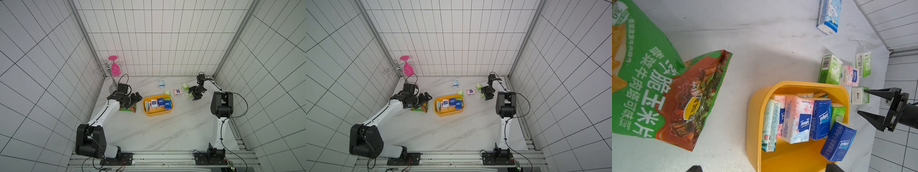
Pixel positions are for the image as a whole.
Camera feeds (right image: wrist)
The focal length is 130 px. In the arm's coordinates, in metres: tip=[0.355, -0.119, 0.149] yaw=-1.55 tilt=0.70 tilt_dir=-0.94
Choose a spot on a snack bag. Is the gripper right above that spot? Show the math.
Snack bag: pixel (638, 80)
Spot straight below the gripper: (712, 124)
Offset right in the image ≈ -0.074 m
Offset up in the image ≈ 0.062 m
Image right, in the arm's axes = (cos(yaw), sin(yaw)) = (cos(-1.55), sin(-1.55)) = (0.021, -1.000)
Image up, in the arm's axes = (-sin(yaw), cos(yaw)) = (1.000, 0.021)
Move = offset right · image right + offset up · image up = -0.074 · (0.021, -1.000) + 0.062 · (1.000, 0.021) = (0.060, 0.075) m
New position = tip + move = (0.355, -0.119) + (0.060, 0.075) = (0.415, -0.044) m
Distance to move = √(0.060² + 0.075²) = 0.096 m
Lined up (within 0.02 m)? 0.096 ≥ 0.02, so no
